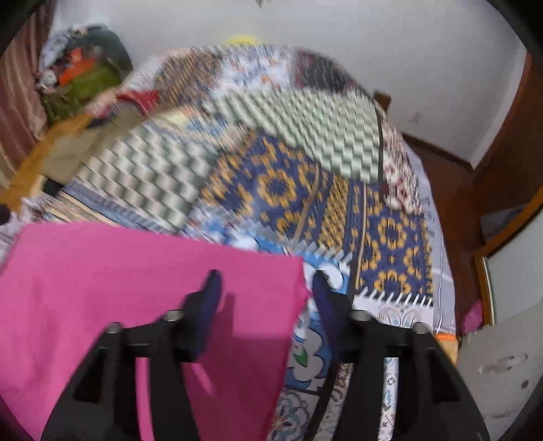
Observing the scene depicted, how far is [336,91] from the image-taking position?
1.142 feet

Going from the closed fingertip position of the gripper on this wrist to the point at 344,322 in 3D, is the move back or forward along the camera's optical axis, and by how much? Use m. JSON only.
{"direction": "back", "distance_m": 0.061}

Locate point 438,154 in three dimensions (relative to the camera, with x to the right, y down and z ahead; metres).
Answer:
(1.533, -0.618, 1.303)

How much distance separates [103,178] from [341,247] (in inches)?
11.43

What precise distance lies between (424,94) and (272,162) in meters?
1.577

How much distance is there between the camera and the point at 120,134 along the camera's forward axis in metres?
0.324

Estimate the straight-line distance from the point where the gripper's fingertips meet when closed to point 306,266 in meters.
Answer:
0.091

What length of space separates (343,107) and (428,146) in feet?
5.324

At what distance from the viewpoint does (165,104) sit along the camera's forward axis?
0.436m

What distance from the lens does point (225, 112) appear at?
26.0 cm

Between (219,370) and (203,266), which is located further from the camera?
(203,266)

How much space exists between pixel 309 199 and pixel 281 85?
318 mm

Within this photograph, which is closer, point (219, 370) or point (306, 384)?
point (219, 370)

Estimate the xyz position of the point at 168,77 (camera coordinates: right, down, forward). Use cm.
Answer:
(-27.4, -41.9, 43.9)

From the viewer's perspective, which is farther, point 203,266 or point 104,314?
point 203,266

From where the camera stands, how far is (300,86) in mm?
382

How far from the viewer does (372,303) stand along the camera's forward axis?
178mm

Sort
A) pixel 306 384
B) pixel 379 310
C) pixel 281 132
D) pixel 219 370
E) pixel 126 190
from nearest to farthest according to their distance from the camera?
pixel 219 370
pixel 306 384
pixel 379 310
pixel 126 190
pixel 281 132

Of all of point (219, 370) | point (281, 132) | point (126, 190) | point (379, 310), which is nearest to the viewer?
point (219, 370)

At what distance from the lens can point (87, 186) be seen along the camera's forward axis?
190mm

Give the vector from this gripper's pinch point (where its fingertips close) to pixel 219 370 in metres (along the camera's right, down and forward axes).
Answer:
(-0.027, 0.047, -0.032)

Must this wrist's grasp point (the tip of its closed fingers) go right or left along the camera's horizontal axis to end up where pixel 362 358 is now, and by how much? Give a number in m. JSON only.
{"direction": "right", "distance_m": 0.029}

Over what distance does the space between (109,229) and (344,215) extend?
26.2cm

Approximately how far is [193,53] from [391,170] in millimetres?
661

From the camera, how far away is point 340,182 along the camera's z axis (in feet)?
0.902

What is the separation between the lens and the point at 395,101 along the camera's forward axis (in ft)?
3.547

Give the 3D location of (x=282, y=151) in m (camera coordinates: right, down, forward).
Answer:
(0.021, -0.092, 0.252)
